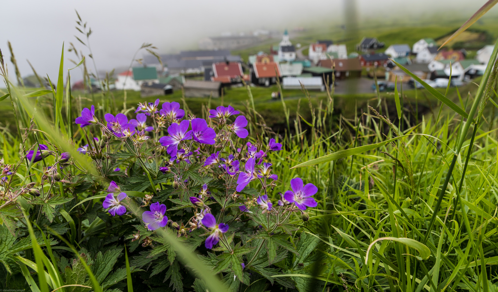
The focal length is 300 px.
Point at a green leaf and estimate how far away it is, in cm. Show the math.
Pixel: (436, 93)
Endpoints: (391, 59), (473, 121)
Size in pixels = sqrt((473 - 391)^2 + (121 - 59)^2) = 103 px
Real size: about 15.0 cm
Distance = focal length * real size / size in pixels = 300 * 15.0 / 103 = 43.7 cm
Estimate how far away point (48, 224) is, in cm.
57.8
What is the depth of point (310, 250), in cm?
58.7
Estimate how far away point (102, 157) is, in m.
0.594
